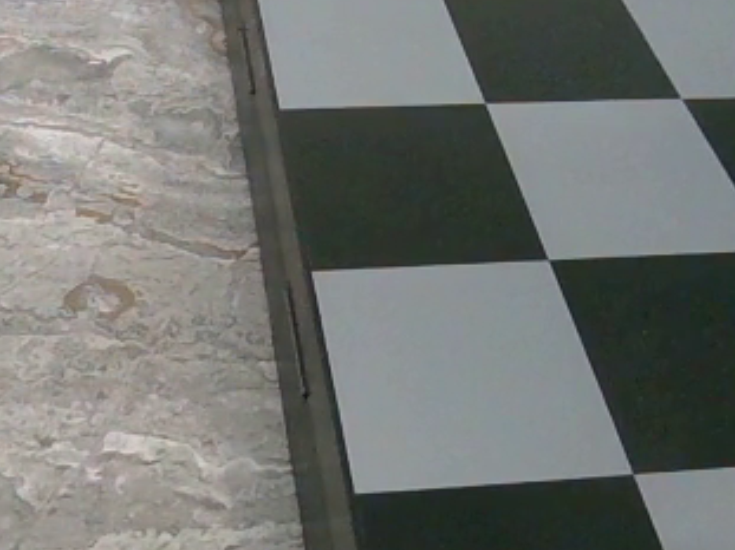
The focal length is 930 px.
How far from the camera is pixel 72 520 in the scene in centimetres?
15.7

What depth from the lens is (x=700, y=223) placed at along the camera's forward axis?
6.74 inches

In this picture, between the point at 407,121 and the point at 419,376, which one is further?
the point at 407,121

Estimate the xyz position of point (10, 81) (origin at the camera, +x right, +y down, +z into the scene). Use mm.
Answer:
(-92, -50, 230)

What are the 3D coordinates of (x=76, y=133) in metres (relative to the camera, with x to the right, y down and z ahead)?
(-0.071, -0.035, 0.221)

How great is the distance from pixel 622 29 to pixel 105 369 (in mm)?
129

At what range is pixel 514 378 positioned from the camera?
0.468ft

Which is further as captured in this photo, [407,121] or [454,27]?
[454,27]

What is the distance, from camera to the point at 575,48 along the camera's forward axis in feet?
0.657

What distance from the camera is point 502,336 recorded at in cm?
14.7

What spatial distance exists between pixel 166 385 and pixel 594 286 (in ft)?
0.266

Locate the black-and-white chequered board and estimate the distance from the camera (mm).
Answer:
(596, 227), 167 mm

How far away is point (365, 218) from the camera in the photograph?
16.0cm

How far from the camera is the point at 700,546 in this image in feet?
0.425

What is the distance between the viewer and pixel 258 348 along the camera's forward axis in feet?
0.618

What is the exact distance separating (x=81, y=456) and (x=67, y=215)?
62mm

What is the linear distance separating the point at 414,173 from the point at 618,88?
0.051 meters

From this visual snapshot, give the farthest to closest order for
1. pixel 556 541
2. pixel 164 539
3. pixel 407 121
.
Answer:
pixel 407 121 → pixel 164 539 → pixel 556 541
